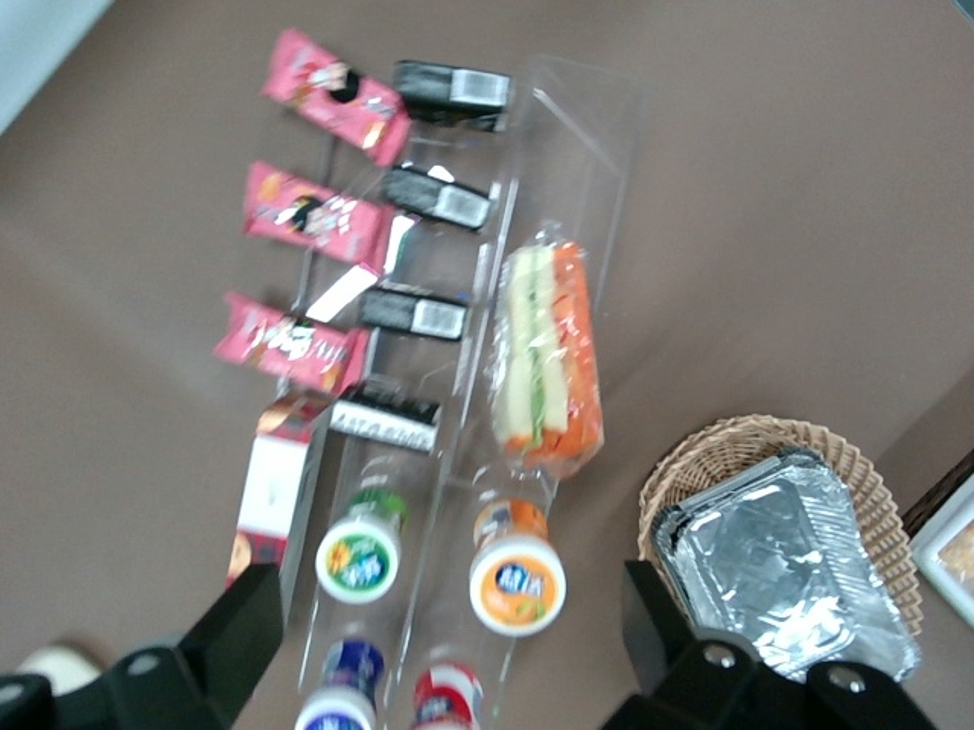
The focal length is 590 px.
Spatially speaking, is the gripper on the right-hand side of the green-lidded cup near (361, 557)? Yes.
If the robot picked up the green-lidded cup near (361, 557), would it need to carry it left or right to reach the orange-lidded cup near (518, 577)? Right.
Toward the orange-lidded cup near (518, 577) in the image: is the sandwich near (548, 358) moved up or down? Down.
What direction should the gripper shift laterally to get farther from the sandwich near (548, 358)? Left.
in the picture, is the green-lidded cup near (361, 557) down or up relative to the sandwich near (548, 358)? Down.
